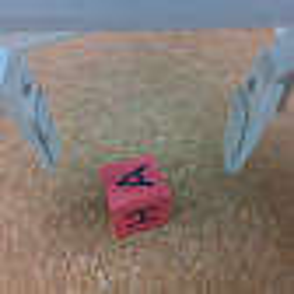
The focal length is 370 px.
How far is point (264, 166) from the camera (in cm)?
27.6
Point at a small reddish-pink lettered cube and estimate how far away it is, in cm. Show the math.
Location: (138, 194)
Edges: (130, 163), (146, 227)
Span in pixels = sqrt((146 - 130)^2 + (227 - 163)^2) = 66 px
Actual span ≈ 4.1 cm
Distance = focal length * actual span / span in pixels = 370 * 4.1 / 66 = 23.0 cm
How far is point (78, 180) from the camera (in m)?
0.264
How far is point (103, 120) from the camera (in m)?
0.306
